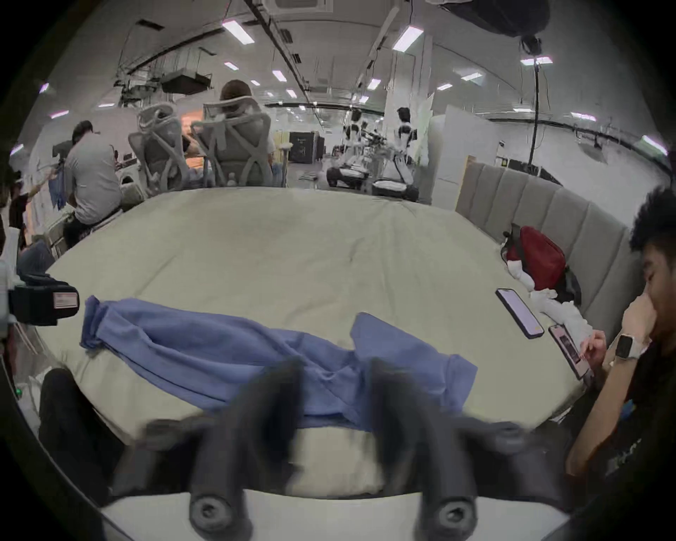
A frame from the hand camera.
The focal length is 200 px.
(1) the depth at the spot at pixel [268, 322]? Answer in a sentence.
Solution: Looking through the camera, the spot at pixel [268, 322] is about 27.4 cm away.
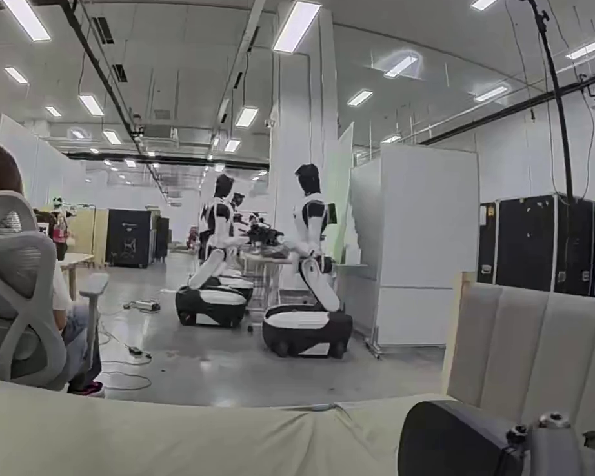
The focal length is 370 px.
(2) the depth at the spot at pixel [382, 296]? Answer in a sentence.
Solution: Looking through the camera, the spot at pixel [382, 296] is about 308.2 cm away.
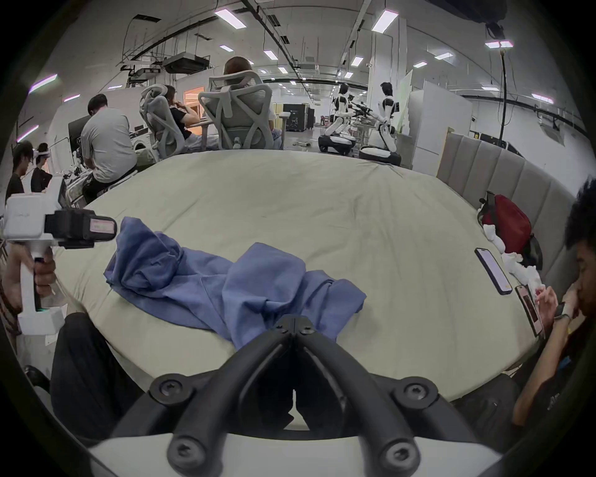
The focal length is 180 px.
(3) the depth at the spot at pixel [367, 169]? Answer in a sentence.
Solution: Looking through the camera, the spot at pixel [367, 169] is about 79.2 cm away.
